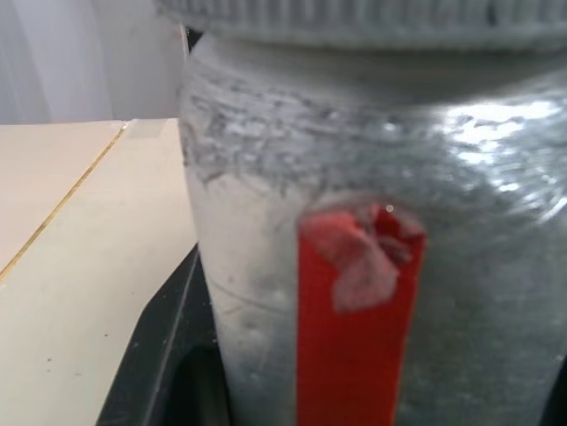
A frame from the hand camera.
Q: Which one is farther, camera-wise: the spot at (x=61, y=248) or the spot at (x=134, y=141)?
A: The spot at (x=134, y=141) sits farther back.
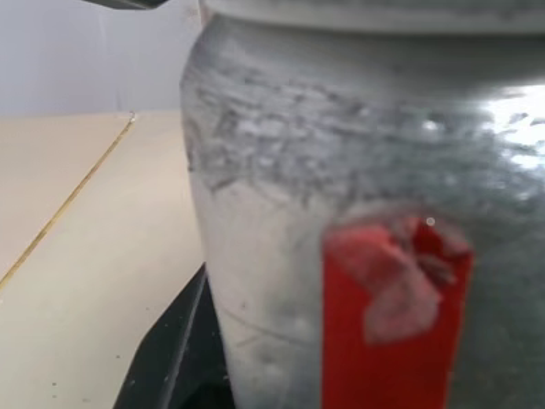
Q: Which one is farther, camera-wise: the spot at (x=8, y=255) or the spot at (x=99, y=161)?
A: The spot at (x=99, y=161) sits farther back.
